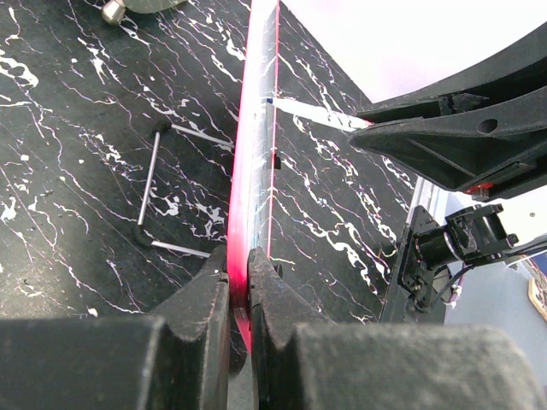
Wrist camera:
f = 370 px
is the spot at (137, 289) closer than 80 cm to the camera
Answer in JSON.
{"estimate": true}
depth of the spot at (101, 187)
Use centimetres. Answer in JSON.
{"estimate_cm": 35.0}
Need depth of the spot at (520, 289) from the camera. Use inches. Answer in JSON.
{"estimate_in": 34.8}
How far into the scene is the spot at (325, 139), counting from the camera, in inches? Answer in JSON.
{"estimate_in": 24.6}
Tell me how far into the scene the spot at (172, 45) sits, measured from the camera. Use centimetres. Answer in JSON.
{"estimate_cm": 48.8}
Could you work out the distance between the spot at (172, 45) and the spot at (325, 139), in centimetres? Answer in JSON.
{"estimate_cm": 28.1}
